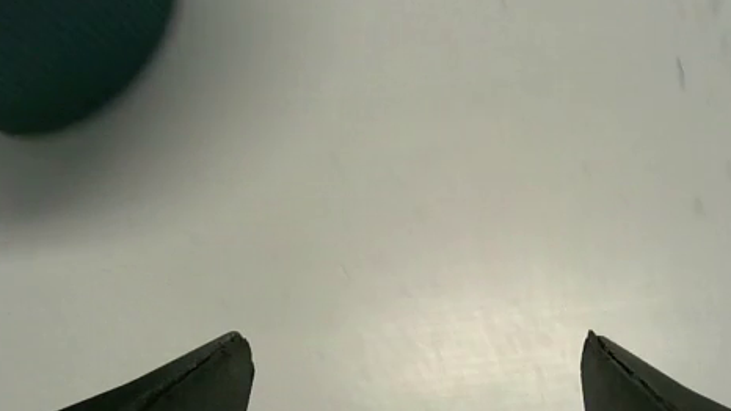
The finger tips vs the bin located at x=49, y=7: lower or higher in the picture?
lower
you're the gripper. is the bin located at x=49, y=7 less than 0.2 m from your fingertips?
no
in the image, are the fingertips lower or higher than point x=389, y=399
higher
